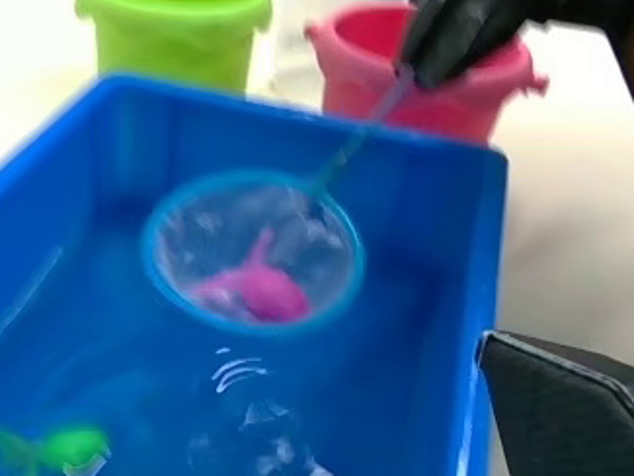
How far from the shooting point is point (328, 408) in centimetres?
29.5

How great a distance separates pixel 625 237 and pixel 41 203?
357 mm

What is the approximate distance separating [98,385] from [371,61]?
20.8 cm

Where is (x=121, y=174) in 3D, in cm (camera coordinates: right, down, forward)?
(-10.1, -3.3, 38.6)

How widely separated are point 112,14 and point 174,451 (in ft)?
0.889

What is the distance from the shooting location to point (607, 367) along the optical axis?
82 mm

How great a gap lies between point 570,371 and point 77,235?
0.310 metres

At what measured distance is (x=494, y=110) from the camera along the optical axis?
406 millimetres

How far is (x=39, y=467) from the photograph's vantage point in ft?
0.813

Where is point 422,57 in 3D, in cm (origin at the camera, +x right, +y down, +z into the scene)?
(4.0, -7.2, 32.3)

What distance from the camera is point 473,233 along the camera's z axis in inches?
12.20

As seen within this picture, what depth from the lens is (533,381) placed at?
91 millimetres

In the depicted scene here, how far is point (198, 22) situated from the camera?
0.433m

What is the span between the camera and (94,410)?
0.277 meters

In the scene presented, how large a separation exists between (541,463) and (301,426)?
0.204 m

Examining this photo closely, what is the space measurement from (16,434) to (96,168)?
150 millimetres

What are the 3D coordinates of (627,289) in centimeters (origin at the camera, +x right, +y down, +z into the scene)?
(17.1, 3.0, 45.4)

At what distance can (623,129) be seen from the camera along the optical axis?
63.4cm
